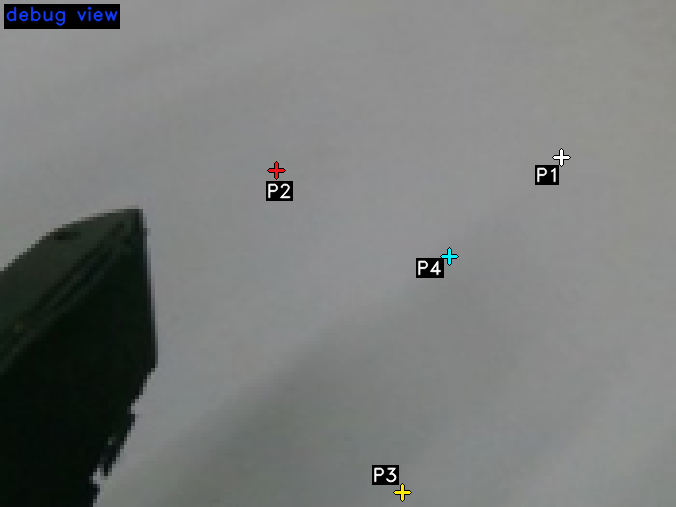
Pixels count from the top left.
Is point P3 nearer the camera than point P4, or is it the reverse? Point P3.
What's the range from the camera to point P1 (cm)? 17.9 cm.
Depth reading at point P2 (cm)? 17.1 cm.
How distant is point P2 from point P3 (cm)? 7.7 cm.
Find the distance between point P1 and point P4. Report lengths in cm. 4.4 cm.
